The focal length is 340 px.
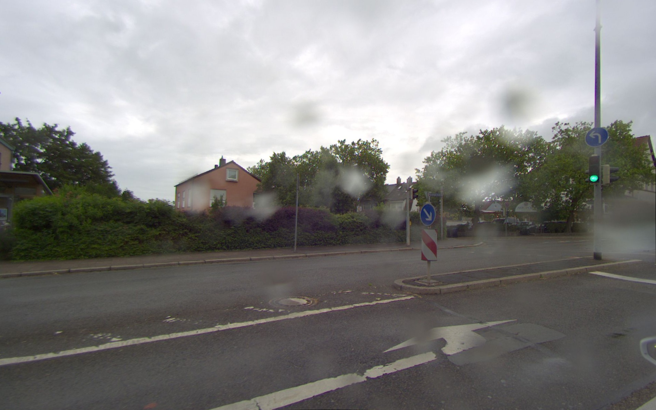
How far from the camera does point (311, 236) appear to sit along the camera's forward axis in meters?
16.5

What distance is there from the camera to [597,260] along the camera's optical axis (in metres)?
9.45

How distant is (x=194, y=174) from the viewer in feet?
133

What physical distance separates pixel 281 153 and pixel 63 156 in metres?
37.6

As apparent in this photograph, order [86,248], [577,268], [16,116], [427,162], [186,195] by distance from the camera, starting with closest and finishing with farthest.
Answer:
[577,268]
[86,248]
[427,162]
[186,195]
[16,116]

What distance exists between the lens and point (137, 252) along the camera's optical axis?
40.1 feet

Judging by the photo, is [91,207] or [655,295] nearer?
[655,295]

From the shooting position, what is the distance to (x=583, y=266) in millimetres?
8949

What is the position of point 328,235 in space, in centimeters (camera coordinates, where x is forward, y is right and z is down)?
(1703, -11, 137)

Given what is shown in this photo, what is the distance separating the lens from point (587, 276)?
787 centimetres

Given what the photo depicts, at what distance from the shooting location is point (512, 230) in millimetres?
37039

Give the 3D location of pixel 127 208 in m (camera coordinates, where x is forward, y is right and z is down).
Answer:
(13.06, -7.87, 0.06)

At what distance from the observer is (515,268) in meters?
7.88

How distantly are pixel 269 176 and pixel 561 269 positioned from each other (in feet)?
113

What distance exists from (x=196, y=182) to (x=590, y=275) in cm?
4006

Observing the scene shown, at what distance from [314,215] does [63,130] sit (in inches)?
2086

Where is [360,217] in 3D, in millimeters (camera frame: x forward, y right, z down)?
(18019, 1620, 534)

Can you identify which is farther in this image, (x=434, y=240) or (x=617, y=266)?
(x=617, y=266)

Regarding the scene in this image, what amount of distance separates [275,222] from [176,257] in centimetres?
522

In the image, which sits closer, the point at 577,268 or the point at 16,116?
the point at 577,268

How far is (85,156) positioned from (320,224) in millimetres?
49280

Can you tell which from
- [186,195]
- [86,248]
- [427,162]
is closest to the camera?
[86,248]

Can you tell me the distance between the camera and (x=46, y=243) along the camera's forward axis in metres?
11.0
